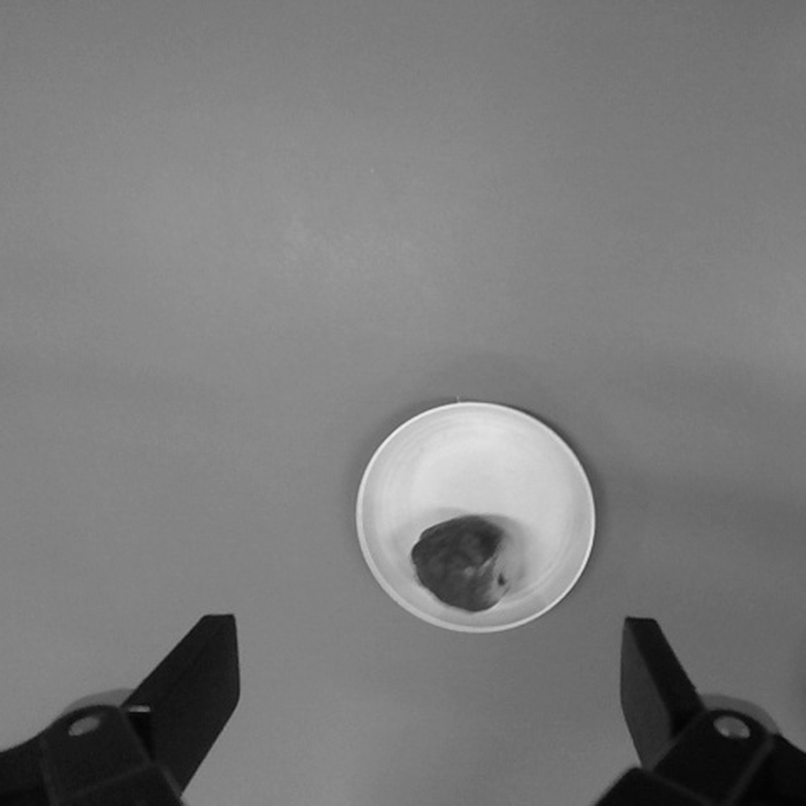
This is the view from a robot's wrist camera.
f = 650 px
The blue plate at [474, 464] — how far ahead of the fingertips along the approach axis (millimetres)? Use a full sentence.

Counting only the direction the gripper points, the blue plate at [474, 464] is ahead of the jaw tips by 391 mm.

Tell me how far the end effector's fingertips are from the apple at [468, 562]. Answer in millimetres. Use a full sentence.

The distance separating the apple at [468, 562] from the fingertips is 353 mm.

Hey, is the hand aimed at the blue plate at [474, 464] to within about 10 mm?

no

